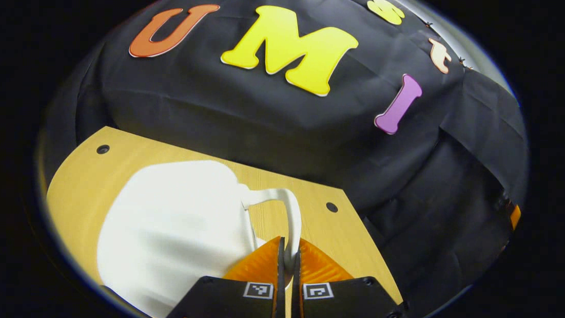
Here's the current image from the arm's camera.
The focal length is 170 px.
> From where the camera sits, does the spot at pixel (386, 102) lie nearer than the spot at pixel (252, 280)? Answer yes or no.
No
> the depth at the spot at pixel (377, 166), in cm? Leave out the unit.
64.5
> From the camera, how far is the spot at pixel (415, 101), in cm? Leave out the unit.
47.7
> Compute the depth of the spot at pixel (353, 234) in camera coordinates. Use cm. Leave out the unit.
44.6
